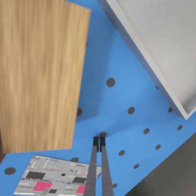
Please determine how far apart the card near (53, 178) and the spot at pixel (195, 7) are. -> Straight-line distance, the card near (53, 178) to the spot at pixel (195, 7): 22.9 cm.
How far from the camera would you say the spot at pixel (141, 14) is? -> By my estimate, the spot at pixel (141, 14) is 9.3 cm from the camera.
Camera-to-spot at pixel (195, 7) range? -> From the lens, the spot at pixel (195, 7) is about 10.5 cm away.
